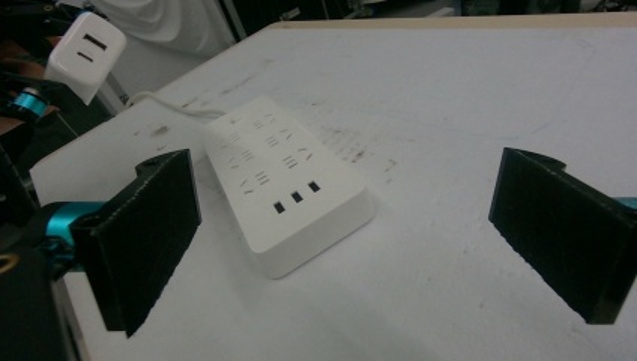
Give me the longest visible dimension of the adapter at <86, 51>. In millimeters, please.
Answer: roughly 49 mm
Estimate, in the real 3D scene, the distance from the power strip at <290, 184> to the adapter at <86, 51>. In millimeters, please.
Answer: roughly 152 mm
